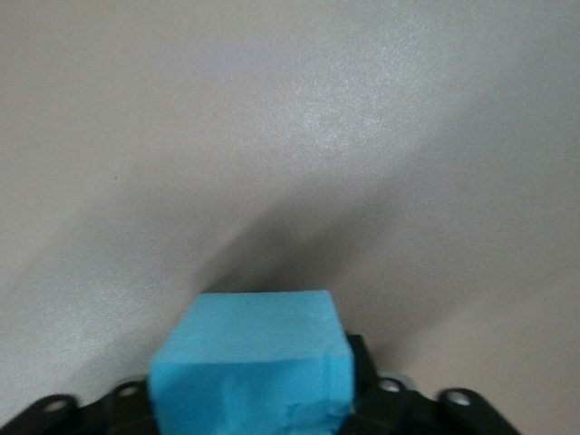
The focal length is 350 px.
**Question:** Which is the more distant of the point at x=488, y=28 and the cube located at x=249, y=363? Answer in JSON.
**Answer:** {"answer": "point at x=488, y=28"}

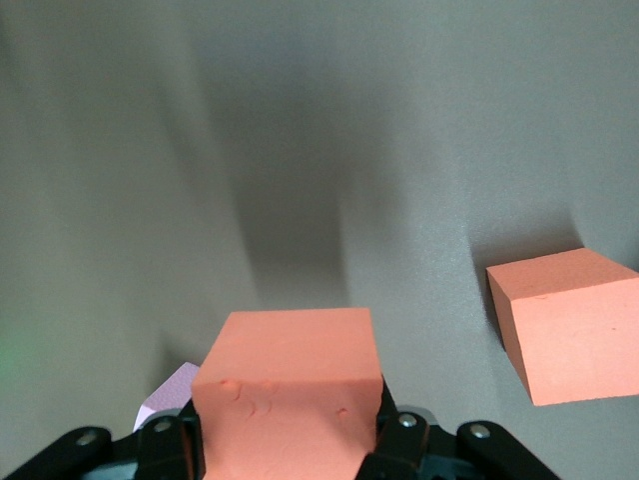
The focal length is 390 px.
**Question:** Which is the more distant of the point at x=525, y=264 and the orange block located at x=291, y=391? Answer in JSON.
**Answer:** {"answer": "point at x=525, y=264"}

